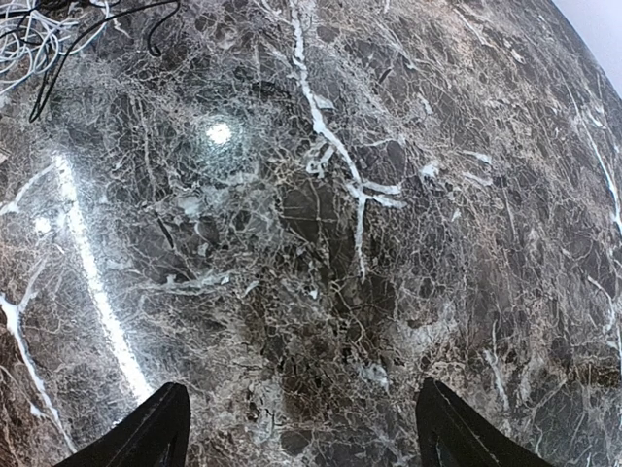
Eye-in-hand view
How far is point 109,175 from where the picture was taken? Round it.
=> 6 in
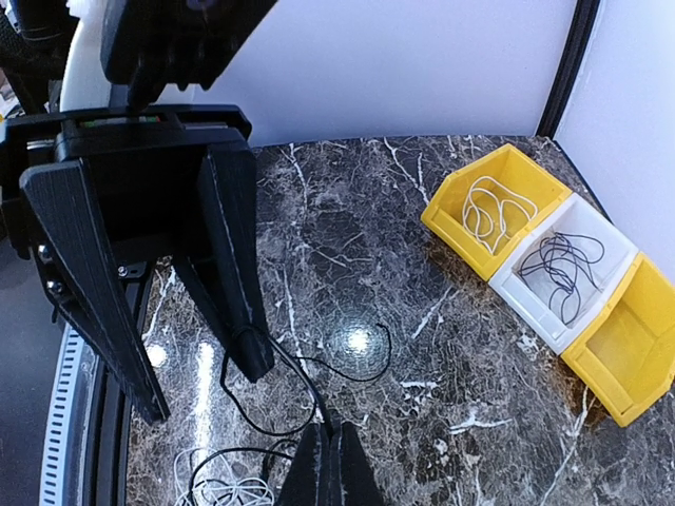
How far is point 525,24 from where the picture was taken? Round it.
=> 19 in
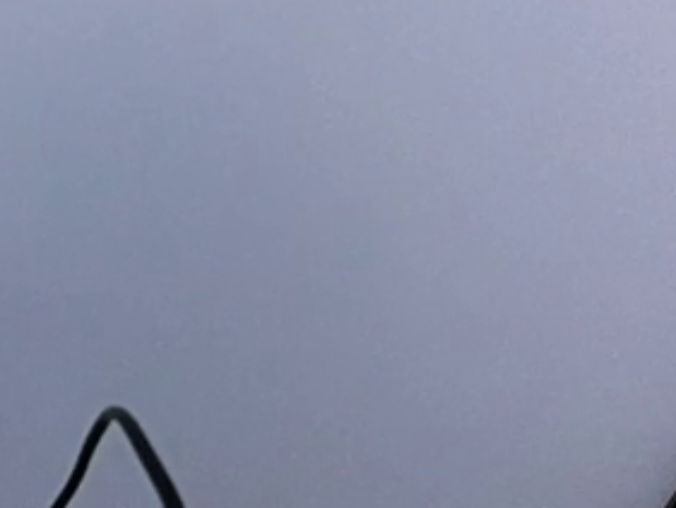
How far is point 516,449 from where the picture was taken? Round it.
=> 17 in
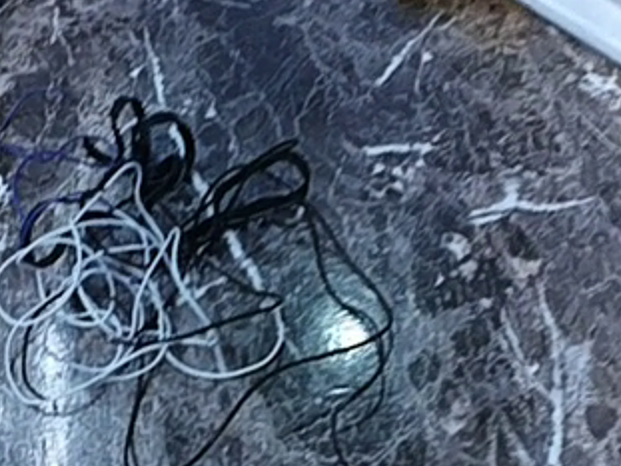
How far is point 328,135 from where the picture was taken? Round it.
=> 15 in
